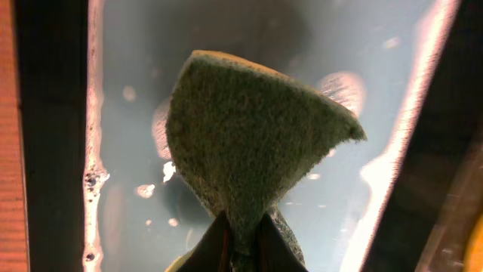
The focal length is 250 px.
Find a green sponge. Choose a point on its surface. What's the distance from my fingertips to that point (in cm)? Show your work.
Where the fingertips would meet: pixel (240, 223), depth ~ 9.5 cm
Green sponge: pixel (253, 128), depth ~ 8.2 cm
Forward = object depth - fingertip depth = 8.2 - 9.5 = -1.3 cm
Right of the fingertips ~ 0.5 cm
Down from the fingertips ~ -3.7 cm
Total distance = sqrt(forward**2 + right**2 + down**2) = sqrt((-1.3)**2 + 0.5**2 + (-3.7)**2) = 4.0 cm
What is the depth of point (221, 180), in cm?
8.4
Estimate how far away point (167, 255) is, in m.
0.150
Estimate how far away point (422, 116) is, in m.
0.142
